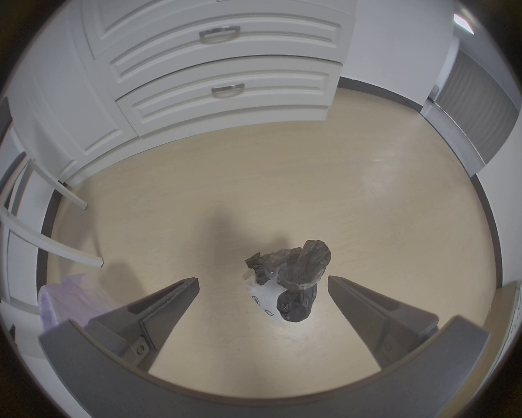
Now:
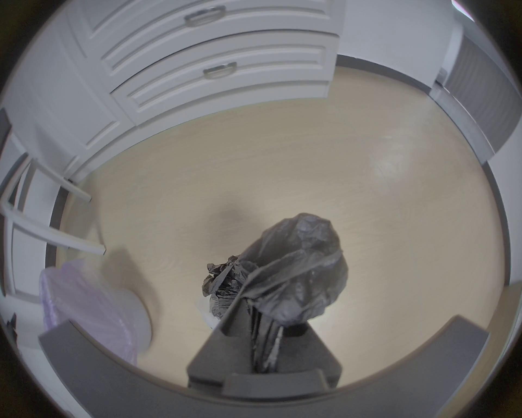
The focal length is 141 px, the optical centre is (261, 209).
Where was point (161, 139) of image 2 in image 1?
[163, 152]
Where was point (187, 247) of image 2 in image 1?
[193, 265]
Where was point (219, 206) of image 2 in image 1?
[225, 226]
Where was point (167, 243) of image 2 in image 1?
[171, 260]
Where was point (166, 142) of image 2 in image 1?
[168, 156]
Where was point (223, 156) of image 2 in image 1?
[228, 175]
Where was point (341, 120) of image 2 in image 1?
[337, 144]
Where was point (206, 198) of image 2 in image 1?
[212, 217]
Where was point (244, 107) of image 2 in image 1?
[246, 127]
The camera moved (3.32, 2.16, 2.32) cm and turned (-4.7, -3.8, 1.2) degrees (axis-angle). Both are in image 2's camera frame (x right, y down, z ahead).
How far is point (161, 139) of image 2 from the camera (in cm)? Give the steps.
Match in image 1: (163, 152)
Lens distortion: too large to triangulate
Estimated depth ≈ 47.0 cm
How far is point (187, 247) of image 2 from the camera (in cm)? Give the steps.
Match in image 1: (193, 265)
Lens distortion: too large to triangulate
Estimated depth ≈ 29.9 cm
